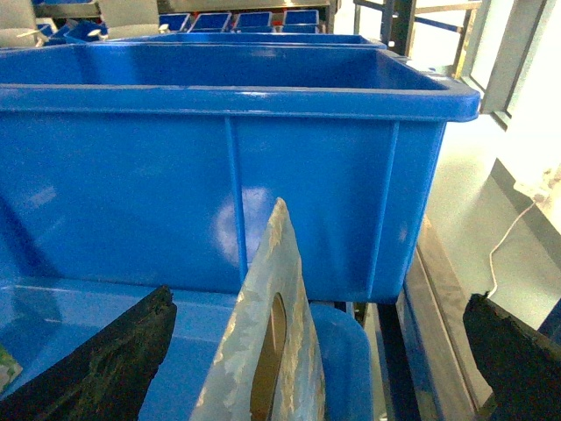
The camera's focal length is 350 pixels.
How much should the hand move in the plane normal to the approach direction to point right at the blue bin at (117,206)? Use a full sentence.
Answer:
To line the gripper up with the blue bin at (117,206) in its own frame, it should move 13.2 cm left and 4.9 cm down.
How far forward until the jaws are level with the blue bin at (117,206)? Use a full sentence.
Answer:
The fingertips would come level with the blue bin at (117,206) after a forward move of 14.2 cm.
